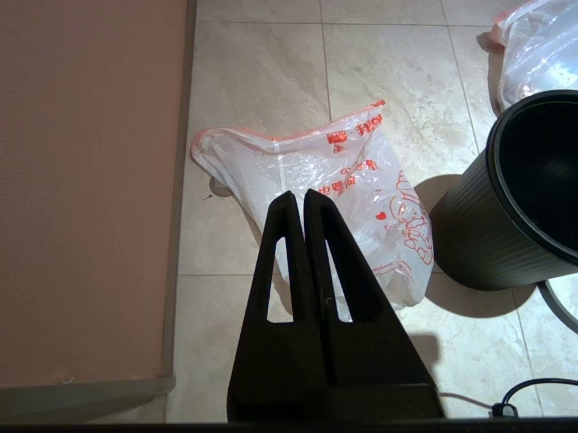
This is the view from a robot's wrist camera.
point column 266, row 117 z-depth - 84.6 cm
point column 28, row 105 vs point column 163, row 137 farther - point column 163, row 137
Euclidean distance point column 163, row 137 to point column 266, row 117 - 28.7 cm
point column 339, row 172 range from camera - 74.9 cm
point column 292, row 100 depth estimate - 87.4 cm
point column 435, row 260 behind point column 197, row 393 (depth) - 12.7 cm
